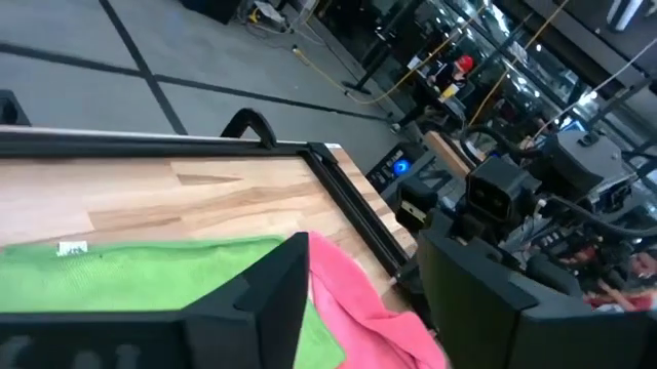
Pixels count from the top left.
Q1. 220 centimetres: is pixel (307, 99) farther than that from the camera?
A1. yep

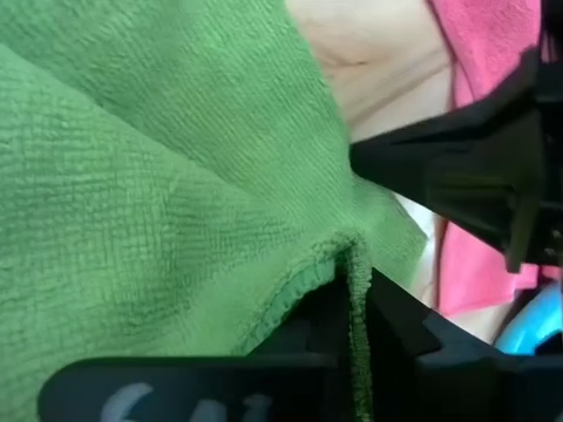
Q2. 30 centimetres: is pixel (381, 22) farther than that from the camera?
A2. nope

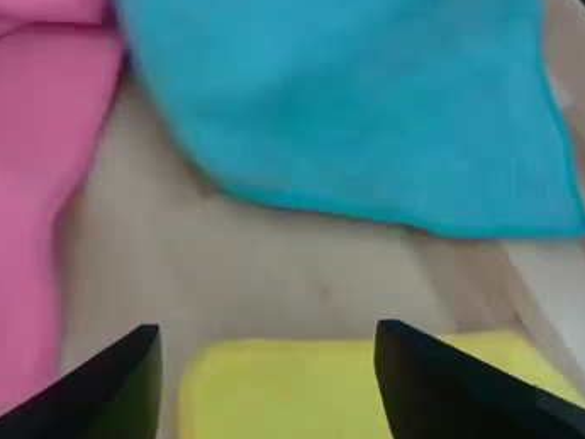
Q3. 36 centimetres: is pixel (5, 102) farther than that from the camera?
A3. nope

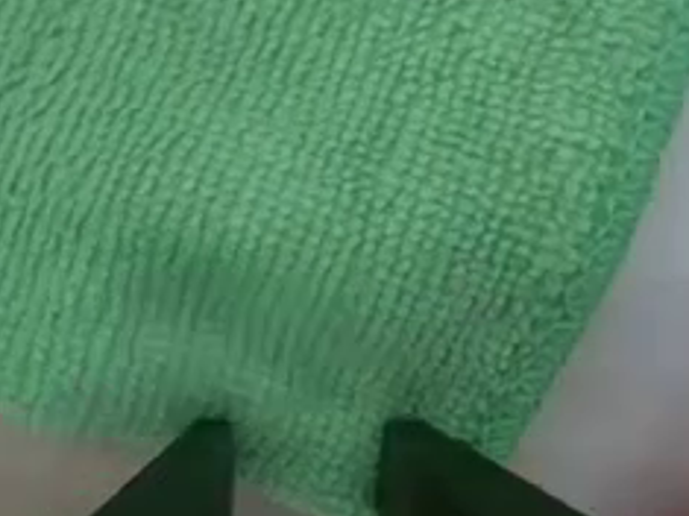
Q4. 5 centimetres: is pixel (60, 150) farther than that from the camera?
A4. yep

